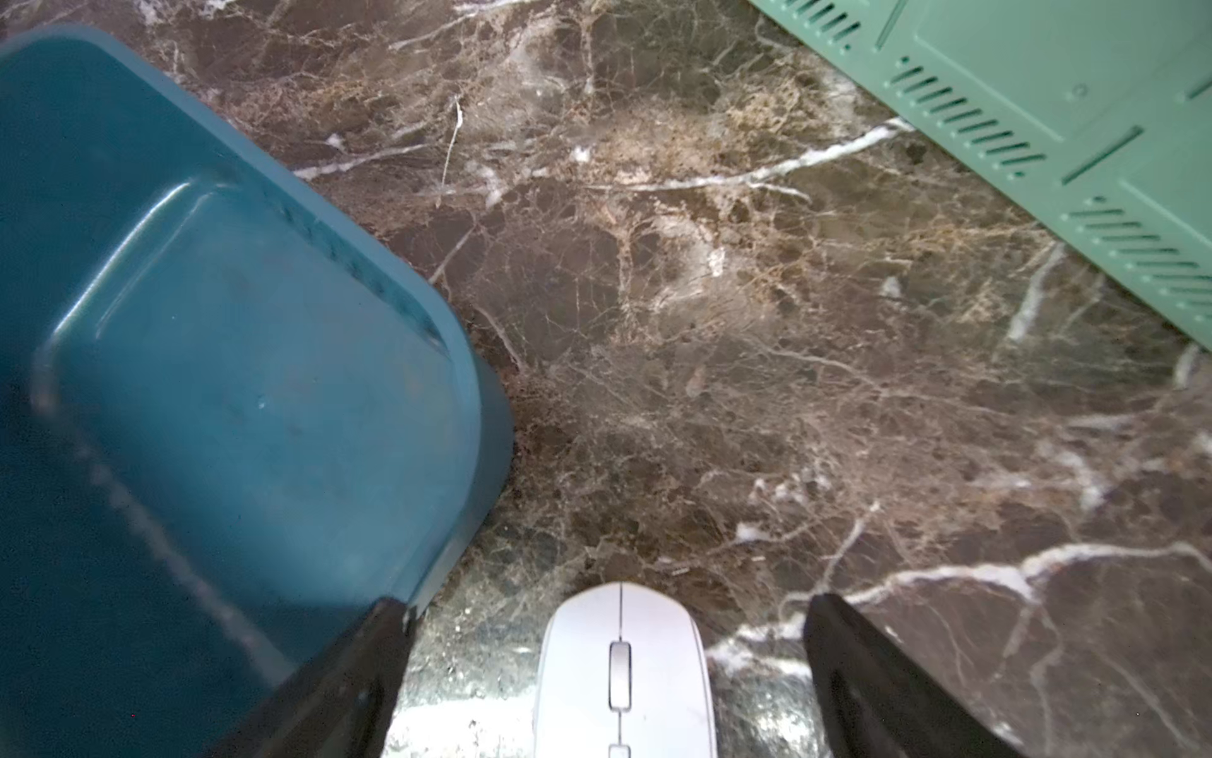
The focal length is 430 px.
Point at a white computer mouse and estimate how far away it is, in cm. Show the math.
Pixel: (625, 688)
Opposite edges: (539, 670), (706, 670)
Apparent span = 706 - 539 = 167 px
Real span ≈ 5.4 cm
Distance from the camera = focal length * real span / apparent span = 430 * 5.4 / 167 = 13.9 cm
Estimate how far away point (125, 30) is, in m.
0.24
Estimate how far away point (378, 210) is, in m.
0.20
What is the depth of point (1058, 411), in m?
0.15
